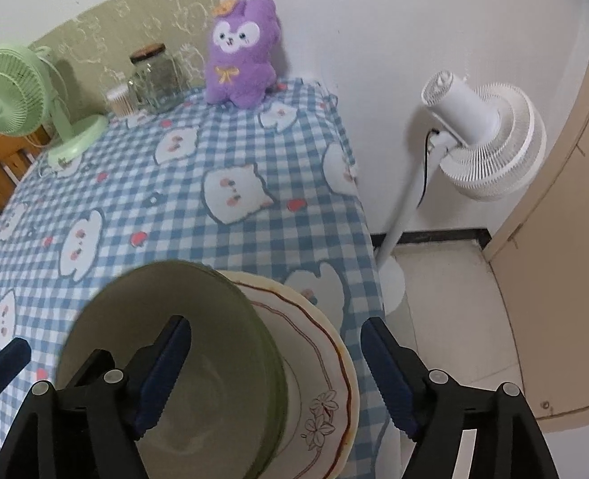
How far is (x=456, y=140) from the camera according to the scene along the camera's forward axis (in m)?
0.478

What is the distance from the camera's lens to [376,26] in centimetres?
43.0

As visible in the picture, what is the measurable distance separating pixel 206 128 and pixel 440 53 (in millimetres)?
553

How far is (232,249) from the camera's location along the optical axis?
282 millimetres

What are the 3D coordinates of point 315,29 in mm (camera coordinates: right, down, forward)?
(52, -424, 440)

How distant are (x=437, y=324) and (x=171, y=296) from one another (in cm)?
107.9

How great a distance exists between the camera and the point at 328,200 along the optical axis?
12.51 inches

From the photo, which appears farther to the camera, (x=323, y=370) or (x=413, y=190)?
(x=413, y=190)

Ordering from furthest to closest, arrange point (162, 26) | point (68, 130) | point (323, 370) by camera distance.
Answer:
point (68, 130) → point (162, 26) → point (323, 370)

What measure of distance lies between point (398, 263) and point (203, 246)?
0.983 m

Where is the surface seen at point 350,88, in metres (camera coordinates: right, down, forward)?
(0.133, -0.347, 0.559)

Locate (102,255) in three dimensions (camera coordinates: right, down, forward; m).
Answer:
(-0.236, 0.018, 0.281)

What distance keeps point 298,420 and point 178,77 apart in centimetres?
58.7

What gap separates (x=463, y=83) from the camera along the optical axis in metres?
0.383

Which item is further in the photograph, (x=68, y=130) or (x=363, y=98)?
(x=363, y=98)

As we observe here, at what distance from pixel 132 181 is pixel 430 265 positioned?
1.130m

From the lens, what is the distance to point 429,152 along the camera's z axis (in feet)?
1.734

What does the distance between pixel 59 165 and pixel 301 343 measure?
585 mm

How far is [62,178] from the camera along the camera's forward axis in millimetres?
380

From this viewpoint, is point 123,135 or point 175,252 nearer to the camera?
point 175,252

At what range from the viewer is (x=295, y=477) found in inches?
4.84

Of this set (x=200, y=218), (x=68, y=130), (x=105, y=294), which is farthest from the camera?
(x=68, y=130)

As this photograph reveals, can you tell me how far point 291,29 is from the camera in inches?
17.21
